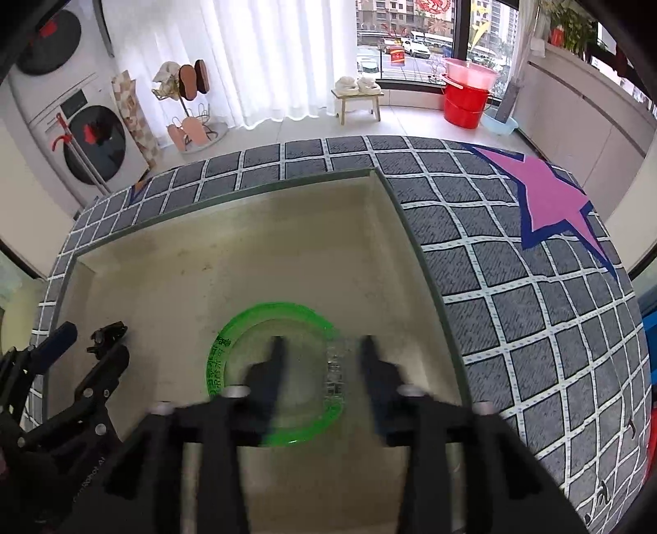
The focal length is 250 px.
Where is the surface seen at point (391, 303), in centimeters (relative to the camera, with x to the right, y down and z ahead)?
(4.0, 1.3, 14.2)

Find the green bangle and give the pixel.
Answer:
(230,345)

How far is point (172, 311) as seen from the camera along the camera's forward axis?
15.1 centimetres

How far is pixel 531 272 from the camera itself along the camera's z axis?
0.140 meters

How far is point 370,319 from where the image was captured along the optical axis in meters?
0.138

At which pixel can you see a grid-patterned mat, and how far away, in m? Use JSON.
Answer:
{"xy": [513, 287], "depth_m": 0.137}

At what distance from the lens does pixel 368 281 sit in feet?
0.492

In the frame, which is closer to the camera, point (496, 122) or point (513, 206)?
point (513, 206)

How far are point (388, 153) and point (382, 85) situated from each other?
1.633 m

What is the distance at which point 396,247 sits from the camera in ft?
0.469

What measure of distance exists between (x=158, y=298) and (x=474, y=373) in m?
0.214

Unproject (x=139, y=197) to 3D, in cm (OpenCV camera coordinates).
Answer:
(-22.1, -10.1, 23.6)

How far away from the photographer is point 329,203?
167 mm

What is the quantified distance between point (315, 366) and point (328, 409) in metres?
0.026

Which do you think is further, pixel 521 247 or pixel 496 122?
pixel 496 122

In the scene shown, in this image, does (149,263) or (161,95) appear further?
(161,95)

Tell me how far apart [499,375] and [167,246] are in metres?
0.248

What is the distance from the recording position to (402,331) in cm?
13.3

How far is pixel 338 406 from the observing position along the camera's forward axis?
0.346ft
